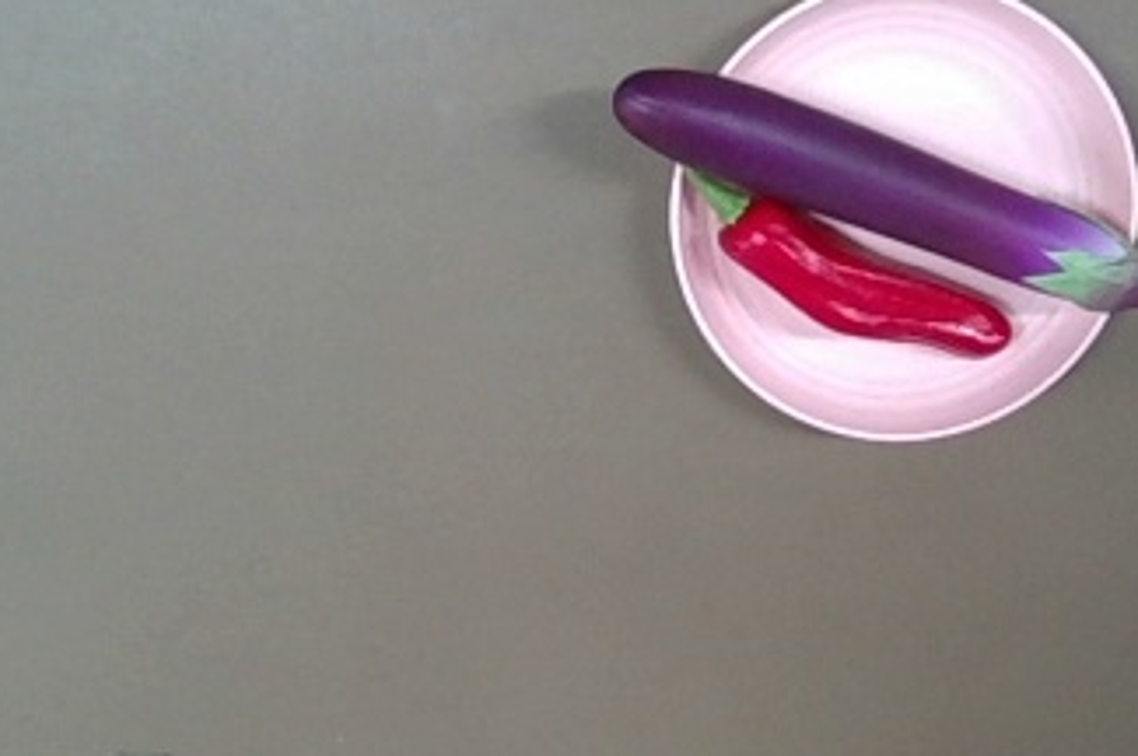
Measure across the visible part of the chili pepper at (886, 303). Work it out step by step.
Actual span ~ 12.7 cm
Edge pixels: (724, 227), (990, 352)
Apparent span = sqrt((990 - 724)**2 + (352 - 227)**2) = 294 px
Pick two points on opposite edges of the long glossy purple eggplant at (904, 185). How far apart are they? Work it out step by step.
Actual span ~ 3.5 cm
Edge pixels: (886, 235), (917, 153)
Apparent span = sqrt((917 - 886)**2 + (235 - 153)**2) = 88 px
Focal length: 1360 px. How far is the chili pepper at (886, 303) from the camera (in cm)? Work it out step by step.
Distance = focal length * actual span / apparent span = 1360 * 12.7 / 294 = 58.7 cm
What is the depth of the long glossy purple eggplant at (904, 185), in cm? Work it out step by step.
Distance = focal length * actual span / apparent span = 1360 * 3.5 / 88 = 54.1 cm
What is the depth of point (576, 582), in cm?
64.3
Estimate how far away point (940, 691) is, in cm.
65.1
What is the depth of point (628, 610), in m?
0.645
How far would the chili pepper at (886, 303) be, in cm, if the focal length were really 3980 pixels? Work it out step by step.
Distance = focal length * actual span / apparent span = 3980 * 12.7 / 294 = 171.9 cm
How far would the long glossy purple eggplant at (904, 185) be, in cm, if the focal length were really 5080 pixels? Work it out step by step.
Distance = focal length * actual span / apparent span = 5080 * 3.5 / 88 = 202.0 cm
